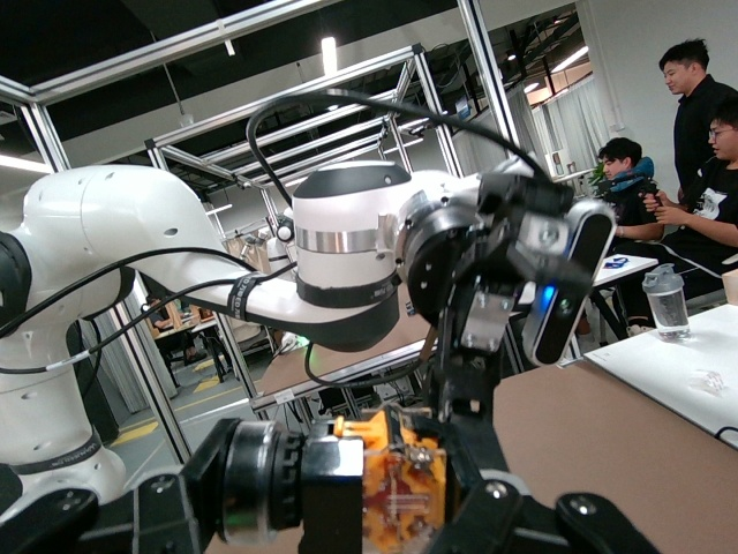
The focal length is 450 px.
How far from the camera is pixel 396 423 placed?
143mm

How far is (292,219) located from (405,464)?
0.928ft

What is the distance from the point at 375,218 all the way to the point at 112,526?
10.14 inches

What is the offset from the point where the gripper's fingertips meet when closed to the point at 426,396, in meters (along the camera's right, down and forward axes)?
(0.044, 0.011, 0.105)

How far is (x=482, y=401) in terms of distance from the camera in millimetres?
244

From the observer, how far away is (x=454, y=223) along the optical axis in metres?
0.272

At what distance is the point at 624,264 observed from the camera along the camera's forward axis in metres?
2.075

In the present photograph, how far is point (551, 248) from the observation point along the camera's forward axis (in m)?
0.236

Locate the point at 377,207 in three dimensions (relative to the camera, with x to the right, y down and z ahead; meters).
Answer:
(0.004, -0.053, 0.329)

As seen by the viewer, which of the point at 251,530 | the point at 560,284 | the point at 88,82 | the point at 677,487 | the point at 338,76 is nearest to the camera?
the point at 251,530

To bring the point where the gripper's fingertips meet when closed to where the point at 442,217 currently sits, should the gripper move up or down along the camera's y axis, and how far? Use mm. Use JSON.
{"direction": "up", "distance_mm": 98}

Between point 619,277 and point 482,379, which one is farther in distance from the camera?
point 619,277

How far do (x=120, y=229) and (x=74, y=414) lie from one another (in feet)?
1.069

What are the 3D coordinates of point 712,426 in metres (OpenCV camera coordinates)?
(0.649, 0.281, 0.844)

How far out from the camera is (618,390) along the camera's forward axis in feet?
3.503

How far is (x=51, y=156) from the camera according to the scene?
116.3 centimetres

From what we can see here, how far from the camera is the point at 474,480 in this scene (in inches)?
4.63

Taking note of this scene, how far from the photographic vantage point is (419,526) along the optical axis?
0.424 ft

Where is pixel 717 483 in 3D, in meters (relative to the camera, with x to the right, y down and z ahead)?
(0.562, 0.331, 0.719)

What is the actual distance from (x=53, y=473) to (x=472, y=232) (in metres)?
0.638

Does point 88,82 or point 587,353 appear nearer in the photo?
point 88,82

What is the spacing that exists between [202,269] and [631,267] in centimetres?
205.7

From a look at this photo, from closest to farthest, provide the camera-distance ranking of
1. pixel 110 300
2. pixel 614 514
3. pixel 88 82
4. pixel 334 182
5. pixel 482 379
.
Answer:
pixel 614 514, pixel 482 379, pixel 334 182, pixel 110 300, pixel 88 82

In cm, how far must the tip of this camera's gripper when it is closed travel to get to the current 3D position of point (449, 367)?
10.8

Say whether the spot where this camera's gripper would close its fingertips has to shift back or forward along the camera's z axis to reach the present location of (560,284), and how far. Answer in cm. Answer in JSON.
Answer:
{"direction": "forward", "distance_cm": 6.6}

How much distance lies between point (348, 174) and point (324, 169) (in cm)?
2.3

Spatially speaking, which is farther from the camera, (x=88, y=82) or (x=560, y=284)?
(x=88, y=82)
